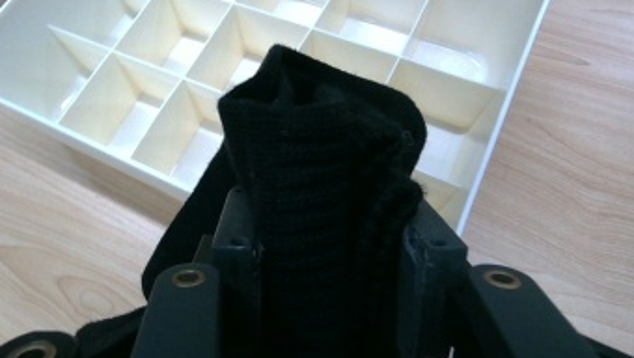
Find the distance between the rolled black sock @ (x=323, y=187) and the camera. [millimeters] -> 78
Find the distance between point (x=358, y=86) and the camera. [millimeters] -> 104
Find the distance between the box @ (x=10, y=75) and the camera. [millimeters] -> 245
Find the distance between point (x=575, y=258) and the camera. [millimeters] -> 243
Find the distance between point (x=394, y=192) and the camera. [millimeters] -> 85
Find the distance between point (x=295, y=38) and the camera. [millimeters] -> 260
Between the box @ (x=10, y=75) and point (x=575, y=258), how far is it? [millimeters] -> 364
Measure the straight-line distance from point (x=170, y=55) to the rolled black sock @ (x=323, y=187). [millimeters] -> 274
